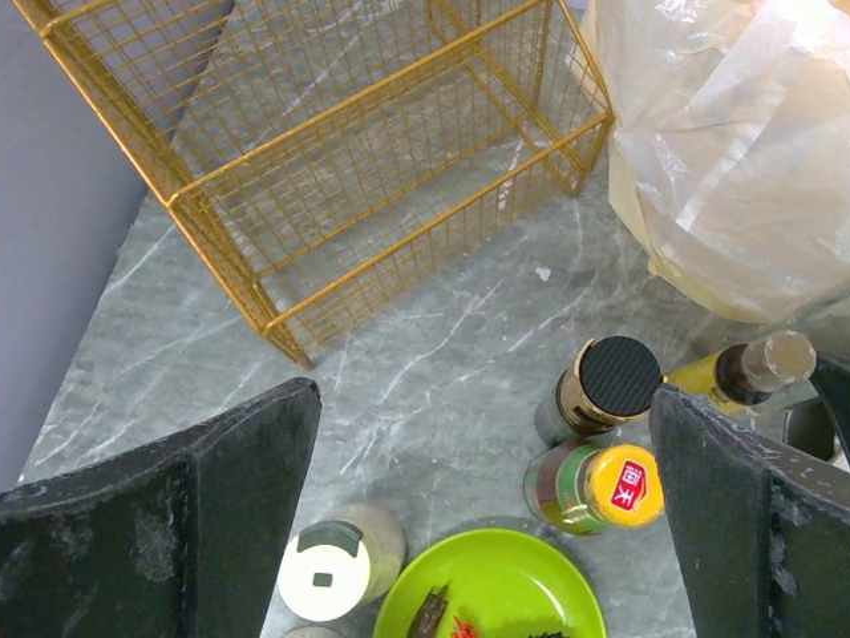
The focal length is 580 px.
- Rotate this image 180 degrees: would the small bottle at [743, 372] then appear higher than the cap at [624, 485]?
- No
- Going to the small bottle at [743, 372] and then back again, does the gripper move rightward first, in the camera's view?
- Yes
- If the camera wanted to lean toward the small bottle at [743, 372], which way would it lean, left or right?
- Right
